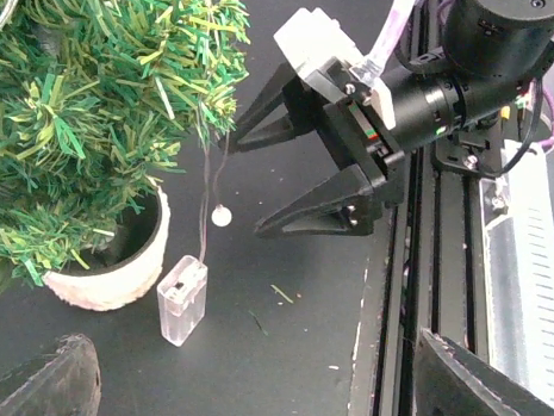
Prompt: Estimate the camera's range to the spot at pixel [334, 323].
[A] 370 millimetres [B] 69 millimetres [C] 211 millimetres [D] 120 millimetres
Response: A

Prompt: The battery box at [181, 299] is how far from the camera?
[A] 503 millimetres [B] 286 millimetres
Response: B

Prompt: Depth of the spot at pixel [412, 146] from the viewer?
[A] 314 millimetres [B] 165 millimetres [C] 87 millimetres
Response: A

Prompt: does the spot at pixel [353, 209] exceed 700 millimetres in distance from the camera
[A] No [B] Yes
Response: A

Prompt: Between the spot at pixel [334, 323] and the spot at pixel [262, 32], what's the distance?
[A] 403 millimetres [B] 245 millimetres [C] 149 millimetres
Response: A

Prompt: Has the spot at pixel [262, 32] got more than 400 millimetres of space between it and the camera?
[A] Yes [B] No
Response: A

